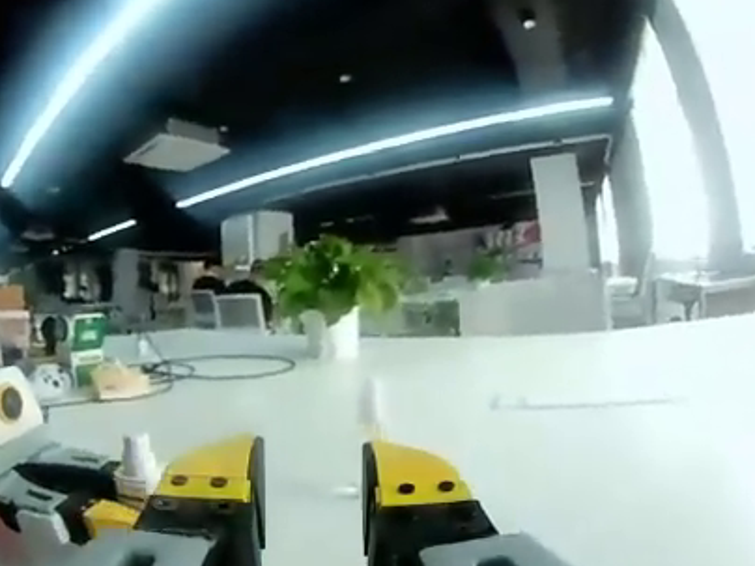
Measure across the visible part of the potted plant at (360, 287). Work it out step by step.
Real size ≈ 30.9 cm
Edge pixels: (292, 317), (401, 269)
Size in pixels = √((401 - 292)² + (317 - 269)²) = 119 px
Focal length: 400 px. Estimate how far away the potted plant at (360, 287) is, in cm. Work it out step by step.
Distance = focal length × real size / size in pixels = 400 × 30.9 / 119 = 103.9 cm
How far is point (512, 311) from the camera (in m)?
1.189
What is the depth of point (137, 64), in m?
2.622
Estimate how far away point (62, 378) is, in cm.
63.5
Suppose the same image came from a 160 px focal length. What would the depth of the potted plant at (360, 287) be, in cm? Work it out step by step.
Distance = focal length × real size / size in pixels = 160 × 30.9 / 119 = 41.5 cm
